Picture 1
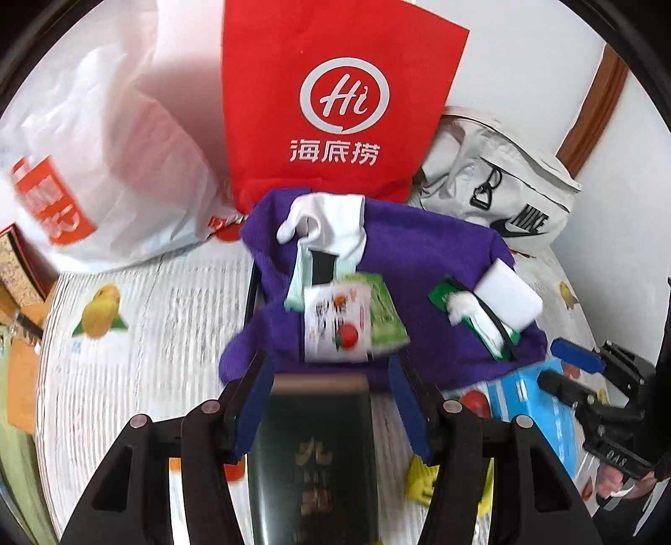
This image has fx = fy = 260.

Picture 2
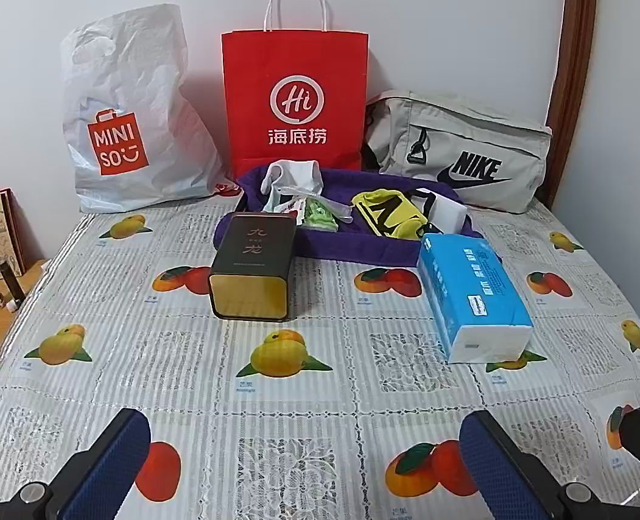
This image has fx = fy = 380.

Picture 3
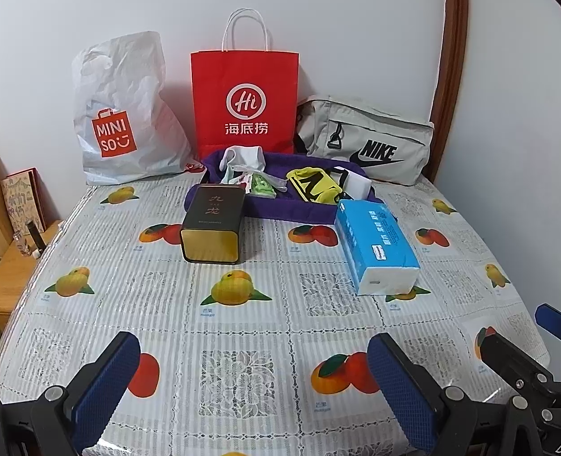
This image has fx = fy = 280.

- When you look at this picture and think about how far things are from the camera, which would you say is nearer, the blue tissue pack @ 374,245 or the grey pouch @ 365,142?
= blue tissue pack
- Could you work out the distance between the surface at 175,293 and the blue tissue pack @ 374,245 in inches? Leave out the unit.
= 10.8
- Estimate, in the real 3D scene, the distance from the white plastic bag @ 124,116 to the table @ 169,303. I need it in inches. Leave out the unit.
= 14.6
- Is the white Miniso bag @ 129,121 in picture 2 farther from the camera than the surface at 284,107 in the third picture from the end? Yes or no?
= yes
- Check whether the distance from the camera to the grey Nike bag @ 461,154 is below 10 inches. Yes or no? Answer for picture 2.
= no
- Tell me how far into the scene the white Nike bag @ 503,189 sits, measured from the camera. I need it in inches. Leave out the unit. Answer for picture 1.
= 10.8
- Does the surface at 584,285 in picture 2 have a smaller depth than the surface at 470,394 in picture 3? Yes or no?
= no
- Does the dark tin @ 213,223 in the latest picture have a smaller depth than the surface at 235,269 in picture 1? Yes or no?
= no
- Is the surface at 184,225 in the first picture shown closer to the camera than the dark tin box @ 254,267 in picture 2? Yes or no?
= yes
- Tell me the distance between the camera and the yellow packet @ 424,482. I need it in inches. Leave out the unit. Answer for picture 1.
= 6.0
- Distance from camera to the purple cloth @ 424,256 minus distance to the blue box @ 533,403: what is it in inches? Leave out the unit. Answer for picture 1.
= 5.5
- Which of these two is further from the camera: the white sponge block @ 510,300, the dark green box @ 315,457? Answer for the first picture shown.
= white sponge block
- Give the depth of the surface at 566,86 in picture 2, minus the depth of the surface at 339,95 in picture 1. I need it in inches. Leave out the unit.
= 18.7
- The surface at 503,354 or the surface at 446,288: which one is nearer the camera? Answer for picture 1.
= surface at 503,354
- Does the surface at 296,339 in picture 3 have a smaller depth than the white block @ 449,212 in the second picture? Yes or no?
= yes
